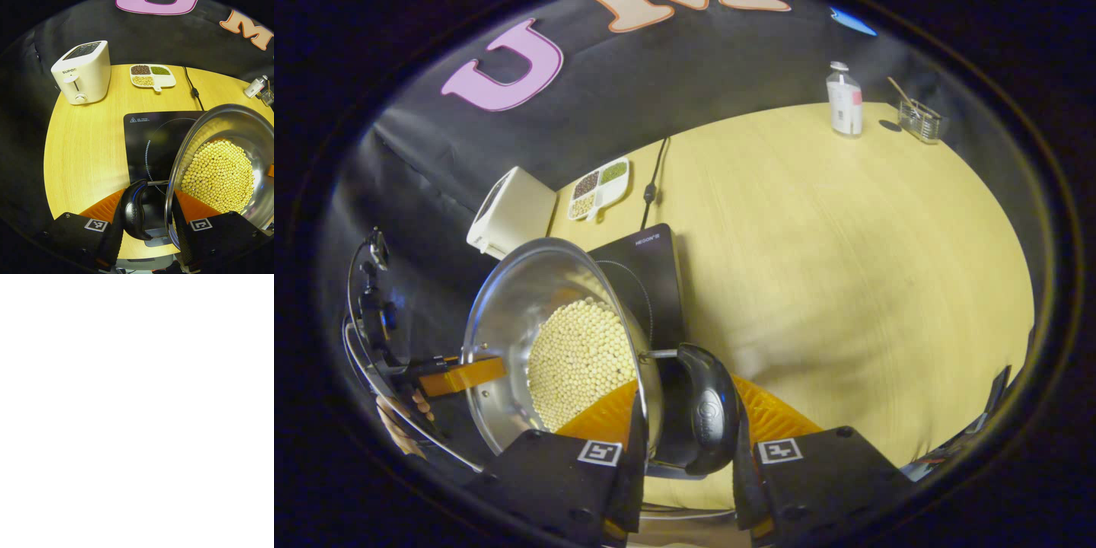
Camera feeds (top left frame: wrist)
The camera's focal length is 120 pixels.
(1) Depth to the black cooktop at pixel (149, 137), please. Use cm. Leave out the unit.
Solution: 24.3
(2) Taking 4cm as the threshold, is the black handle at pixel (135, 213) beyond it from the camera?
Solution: Yes.
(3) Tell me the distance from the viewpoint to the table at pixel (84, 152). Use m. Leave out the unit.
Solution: 0.257
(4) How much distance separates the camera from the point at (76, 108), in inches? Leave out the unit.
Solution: 12.3
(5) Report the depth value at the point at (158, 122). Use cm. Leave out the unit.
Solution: 25.6
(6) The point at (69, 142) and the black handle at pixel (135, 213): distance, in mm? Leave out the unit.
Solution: 248
